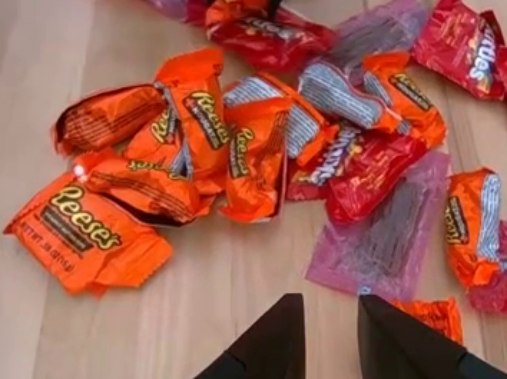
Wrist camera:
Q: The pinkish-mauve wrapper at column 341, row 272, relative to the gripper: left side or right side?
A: right
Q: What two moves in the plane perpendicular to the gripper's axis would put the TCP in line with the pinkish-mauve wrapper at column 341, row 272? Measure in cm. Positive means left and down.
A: -1.5, 5.4
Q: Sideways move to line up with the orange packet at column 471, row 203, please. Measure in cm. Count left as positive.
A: -9.2
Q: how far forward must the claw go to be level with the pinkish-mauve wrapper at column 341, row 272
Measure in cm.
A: 14.3
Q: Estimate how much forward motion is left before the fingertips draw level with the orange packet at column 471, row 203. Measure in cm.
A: 16.4
